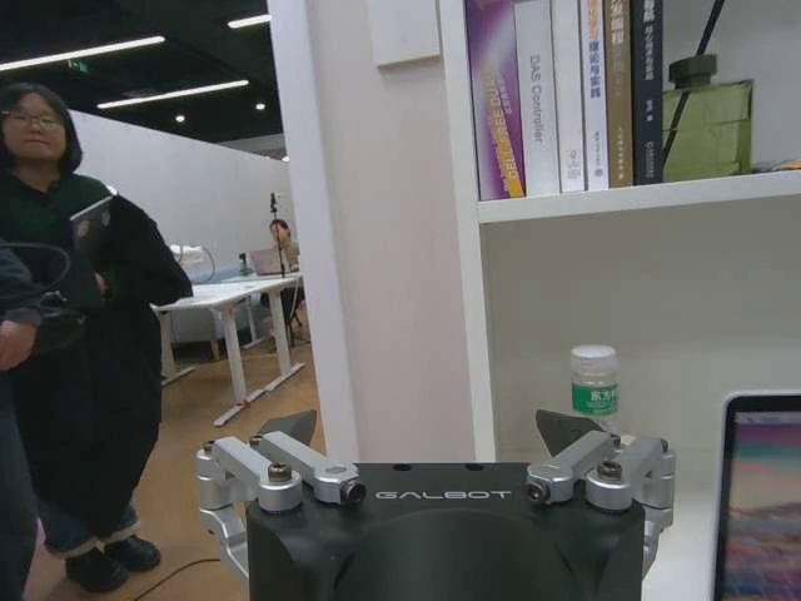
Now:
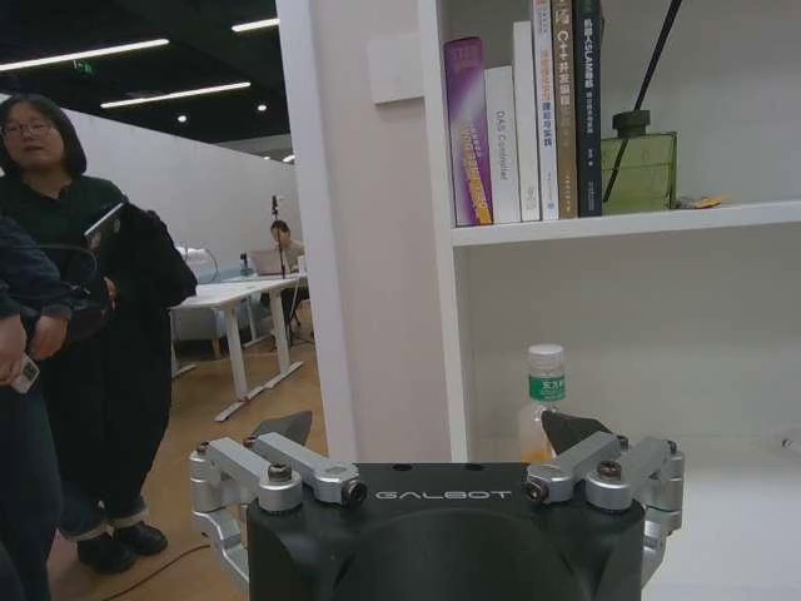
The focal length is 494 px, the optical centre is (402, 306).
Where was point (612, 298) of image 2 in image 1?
[658, 289]
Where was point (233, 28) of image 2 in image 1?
[229, 24]
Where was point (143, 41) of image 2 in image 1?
[139, 40]
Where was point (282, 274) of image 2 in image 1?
[281, 274]
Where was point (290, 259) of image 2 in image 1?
[290, 258]
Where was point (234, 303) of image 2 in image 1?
[232, 304]
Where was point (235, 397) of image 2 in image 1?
[234, 400]
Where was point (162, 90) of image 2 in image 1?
[159, 90]
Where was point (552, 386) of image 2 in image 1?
[603, 397]
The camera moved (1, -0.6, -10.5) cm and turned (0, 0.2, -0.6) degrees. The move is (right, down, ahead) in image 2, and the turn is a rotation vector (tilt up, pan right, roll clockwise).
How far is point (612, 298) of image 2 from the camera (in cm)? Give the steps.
Match in image 1: (658, 289)
Lens distortion: small
Corrected for the turn = (658, 289) rotated by (0, -0.2, 0.6) degrees = (656, 292)
Shift in x = 656 − 612 = 44 px
Pixels from centre = 656 − 402 = 254 px
Depth = (focal length × move right − pixels from centre × move ahead) ÷ shift = (494 × 1 − 254 × (-10.5)) ÷ 44 = (494 − (-2667)) ÷ 44 = 3161 ÷ 44 = 71.8 cm
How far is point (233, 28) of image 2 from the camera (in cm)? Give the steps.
Match in image 1: (229, 24)
Lens distortion: small
Corrected for the turn = (229, 24) rotated by (0, -0.2, 0.6) degrees = (230, 22)
Shift in y = 22 − 28 = -6 px, too small to triangulate
Depth ≈ 566.1 cm
